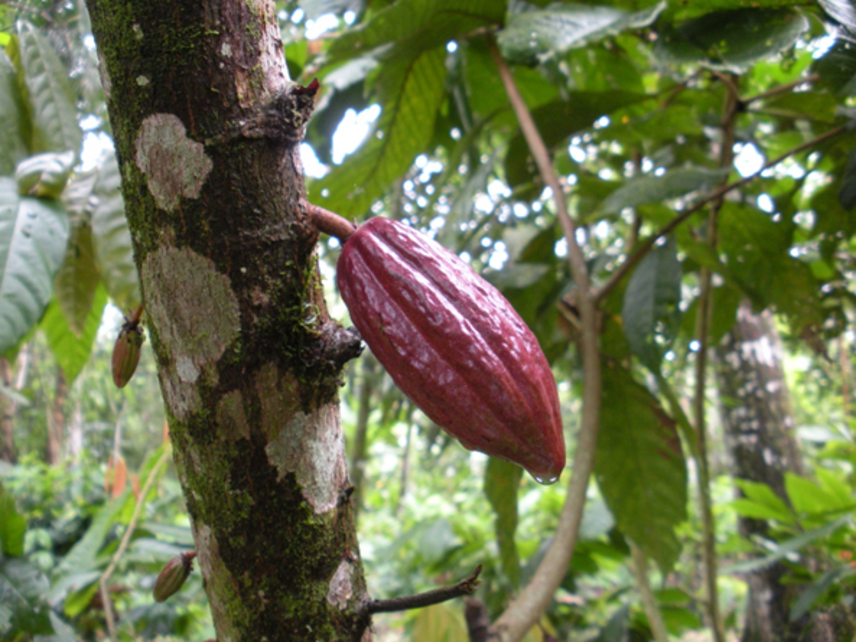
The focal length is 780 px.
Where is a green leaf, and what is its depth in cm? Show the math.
Position in the image: (641, 466)
Edges: (615, 365), (666, 572)
Span in the image = sqrt((666 - 615)^2 + (572 - 365)^2) = 213 px
True span ≈ 19.0 cm
Depth = focal length * true span / span in the image = 780 * 19.0 / 213 = 69.6 cm
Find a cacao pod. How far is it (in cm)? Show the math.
Position in the image: (452, 345)
Edges: (354, 232), (559, 475)
Span in the image = sqrt((559 - 354)^2 + (475 - 232)^2) = 318 px
True span ≈ 16.7 cm
Depth = focal length * true span / span in the image = 780 * 16.7 / 318 = 41.0 cm
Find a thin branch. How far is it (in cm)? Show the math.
Position in the image: (703, 204)
Edges: (594, 293), (845, 126)
Span in the image = sqrt((845 - 594)^2 + (293 - 126)^2) = 301 px
True span ≈ 26.3 cm
Depth = focal length * true span / span in the image = 780 * 26.3 / 301 = 68.2 cm
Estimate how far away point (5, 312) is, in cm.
47.4
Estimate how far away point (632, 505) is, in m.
0.695
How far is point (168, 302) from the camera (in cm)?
40.6
